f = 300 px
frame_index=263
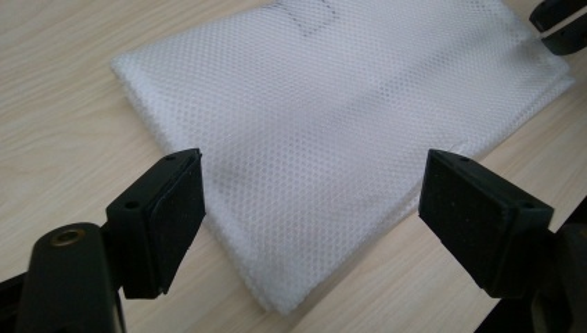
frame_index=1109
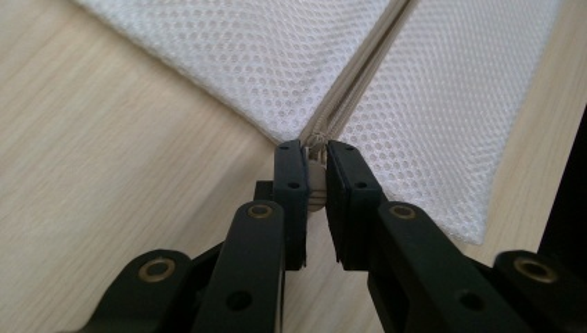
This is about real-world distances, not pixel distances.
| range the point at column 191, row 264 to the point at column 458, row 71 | 159 mm |
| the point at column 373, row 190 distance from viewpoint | 77 mm |
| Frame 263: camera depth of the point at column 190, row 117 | 198 mm |
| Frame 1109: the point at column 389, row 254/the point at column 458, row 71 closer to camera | The point at column 389, row 254 |
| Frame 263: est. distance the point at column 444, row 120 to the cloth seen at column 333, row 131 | 89 mm |
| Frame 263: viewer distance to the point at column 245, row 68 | 220 mm |
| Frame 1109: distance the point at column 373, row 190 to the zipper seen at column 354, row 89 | 72 mm |
